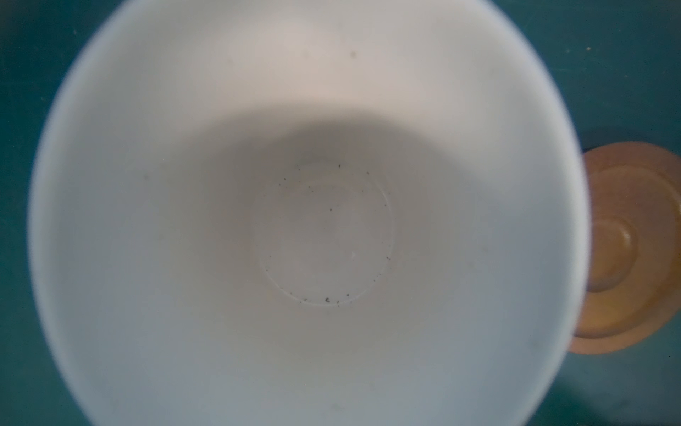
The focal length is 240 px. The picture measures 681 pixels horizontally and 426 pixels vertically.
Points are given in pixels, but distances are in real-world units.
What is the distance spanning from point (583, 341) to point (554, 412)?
53 mm

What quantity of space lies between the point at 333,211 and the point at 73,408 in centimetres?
19.4

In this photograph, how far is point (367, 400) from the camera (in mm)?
78

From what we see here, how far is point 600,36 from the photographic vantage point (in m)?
0.123

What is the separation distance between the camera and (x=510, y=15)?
0.121 meters

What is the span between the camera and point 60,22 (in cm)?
11.4

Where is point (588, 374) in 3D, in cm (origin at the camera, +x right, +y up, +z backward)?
(16.1, -8.4, -15.1)

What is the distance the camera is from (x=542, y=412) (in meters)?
0.155

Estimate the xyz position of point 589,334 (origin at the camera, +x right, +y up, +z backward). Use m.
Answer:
(0.148, -0.055, -0.139)

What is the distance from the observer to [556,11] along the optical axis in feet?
0.398

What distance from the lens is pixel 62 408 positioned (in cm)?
14.4

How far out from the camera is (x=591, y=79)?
12.5cm

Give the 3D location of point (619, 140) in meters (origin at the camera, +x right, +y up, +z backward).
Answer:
(0.154, 0.047, -0.130)

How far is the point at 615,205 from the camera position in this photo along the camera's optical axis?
127mm

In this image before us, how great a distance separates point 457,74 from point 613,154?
5.59 inches

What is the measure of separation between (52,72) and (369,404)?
198 mm
